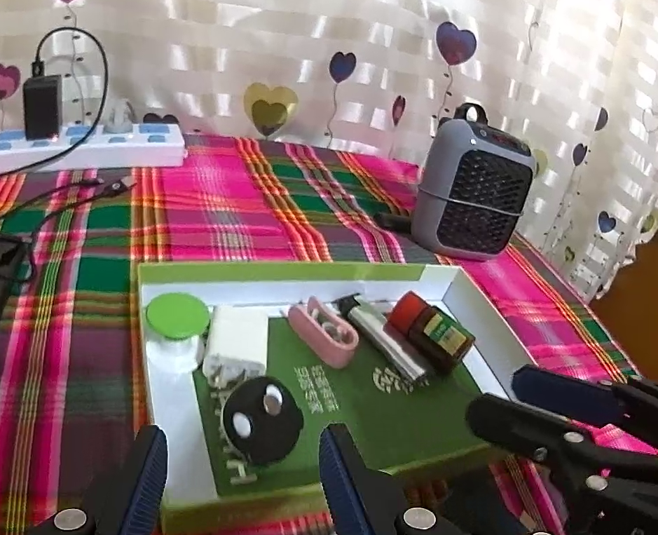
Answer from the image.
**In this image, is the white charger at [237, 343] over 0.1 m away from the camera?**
yes

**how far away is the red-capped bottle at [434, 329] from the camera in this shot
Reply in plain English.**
It's 0.268 m away.

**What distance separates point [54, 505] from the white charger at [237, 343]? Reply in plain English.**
It comes to 0.122 m.

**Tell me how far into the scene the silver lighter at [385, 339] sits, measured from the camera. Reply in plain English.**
Estimated at 0.272 m.

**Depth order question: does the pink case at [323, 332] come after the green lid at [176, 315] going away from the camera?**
yes

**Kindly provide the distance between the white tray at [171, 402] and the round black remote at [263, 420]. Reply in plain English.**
Around 0.050 m.

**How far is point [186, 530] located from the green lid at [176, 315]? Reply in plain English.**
Close to 0.107 m.

